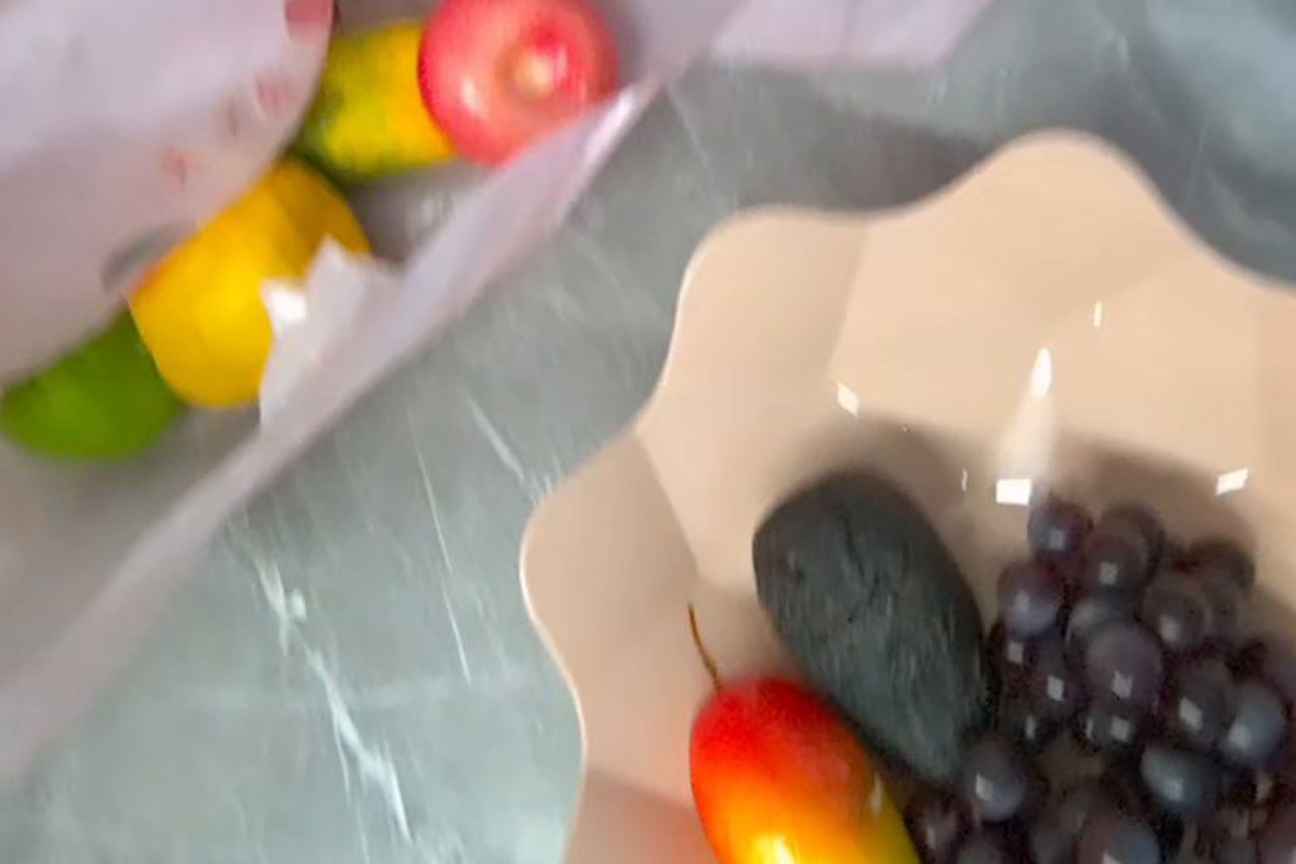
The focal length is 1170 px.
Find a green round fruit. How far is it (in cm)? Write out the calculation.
Location: (84, 394)
Opposite edges: (29, 452), (153, 369)
Apparent size = √((153 − 29)² + (452 − 369)²) = 149 px
Real size ≈ 5.0 cm
Depth = focal length × real size ÷ apparent size = 1170 × 5.0 ÷ 149 = 39.3 cm
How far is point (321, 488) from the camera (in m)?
0.420
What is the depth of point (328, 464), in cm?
42.1
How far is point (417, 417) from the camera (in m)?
0.415
